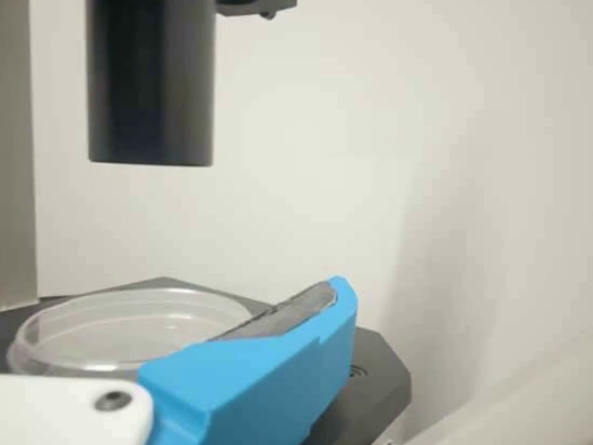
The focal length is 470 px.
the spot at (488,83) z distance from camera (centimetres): 44
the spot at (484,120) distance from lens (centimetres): 44
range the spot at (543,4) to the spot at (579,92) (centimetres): 8
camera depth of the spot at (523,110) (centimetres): 43
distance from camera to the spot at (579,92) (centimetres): 40
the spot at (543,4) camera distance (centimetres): 41
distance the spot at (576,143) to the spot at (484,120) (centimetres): 8
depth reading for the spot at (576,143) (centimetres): 41
